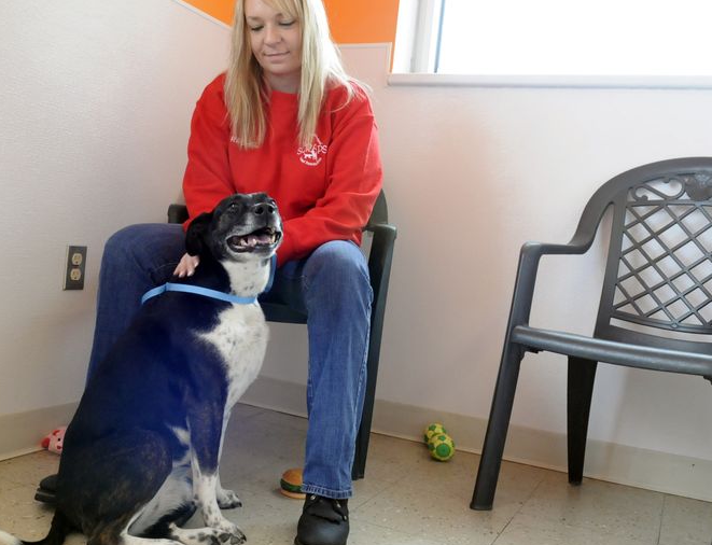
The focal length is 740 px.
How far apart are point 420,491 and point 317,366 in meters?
0.56

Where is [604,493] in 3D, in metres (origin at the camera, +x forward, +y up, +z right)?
(1.98, -0.60, 0.68)

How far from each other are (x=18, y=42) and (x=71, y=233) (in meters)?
0.48

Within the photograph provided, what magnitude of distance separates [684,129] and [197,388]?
5.01 ft

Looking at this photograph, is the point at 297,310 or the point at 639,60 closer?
the point at 297,310

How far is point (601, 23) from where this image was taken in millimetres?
2367

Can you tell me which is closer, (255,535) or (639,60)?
(255,535)

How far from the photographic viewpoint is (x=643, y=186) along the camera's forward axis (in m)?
2.04

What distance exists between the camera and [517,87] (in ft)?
7.37

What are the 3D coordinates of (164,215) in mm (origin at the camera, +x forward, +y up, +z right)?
(2284, 174, -589)

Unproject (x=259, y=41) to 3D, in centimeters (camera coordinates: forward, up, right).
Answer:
(184, 58, -24)

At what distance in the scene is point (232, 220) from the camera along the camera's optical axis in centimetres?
146

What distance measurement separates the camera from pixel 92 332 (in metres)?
2.05

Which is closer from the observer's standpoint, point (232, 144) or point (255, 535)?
point (255, 535)

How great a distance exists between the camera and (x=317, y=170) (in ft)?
6.15

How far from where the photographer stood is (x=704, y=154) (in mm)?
2034

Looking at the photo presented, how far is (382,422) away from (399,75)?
1141mm

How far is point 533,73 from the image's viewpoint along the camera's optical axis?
7.58 ft

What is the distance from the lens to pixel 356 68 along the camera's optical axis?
250 centimetres

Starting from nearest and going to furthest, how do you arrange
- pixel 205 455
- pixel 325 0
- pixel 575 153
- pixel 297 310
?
pixel 205 455
pixel 297 310
pixel 575 153
pixel 325 0

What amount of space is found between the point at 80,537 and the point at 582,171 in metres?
1.62

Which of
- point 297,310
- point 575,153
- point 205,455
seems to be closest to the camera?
point 205,455

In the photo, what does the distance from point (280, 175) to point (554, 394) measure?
3.43ft
